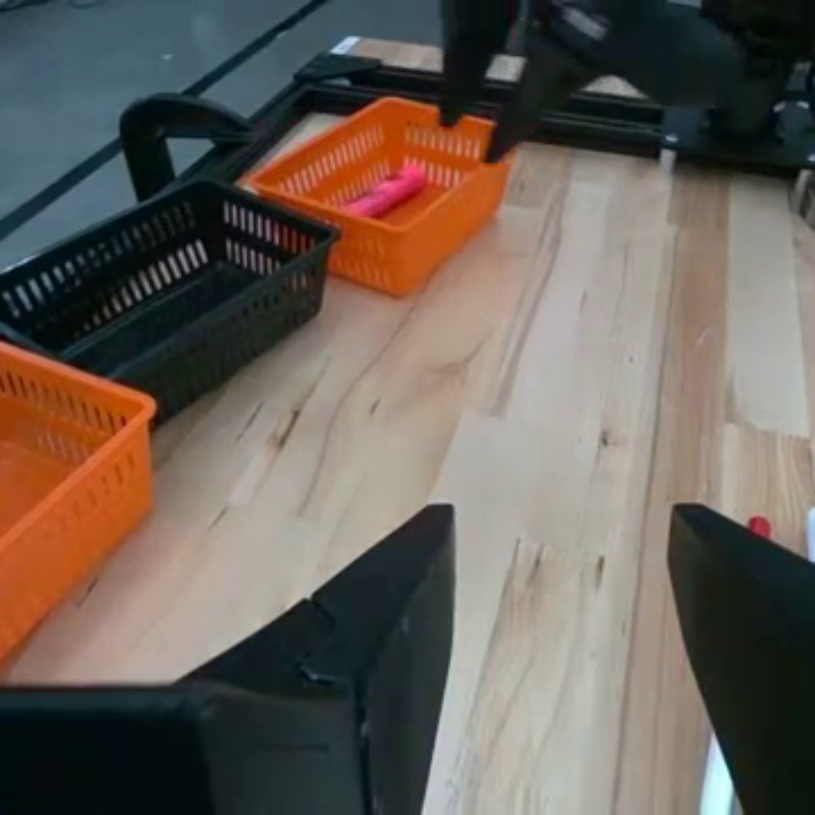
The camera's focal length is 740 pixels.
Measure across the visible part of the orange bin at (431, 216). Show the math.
Physical span ≈ 12.1 cm
Edge pixels: (339, 122), (458, 252)
Apparent span = √((458 - 339)² + (252 - 122)²) = 176 px
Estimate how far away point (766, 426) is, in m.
0.38
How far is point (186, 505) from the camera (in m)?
0.33
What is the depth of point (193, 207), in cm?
43.4
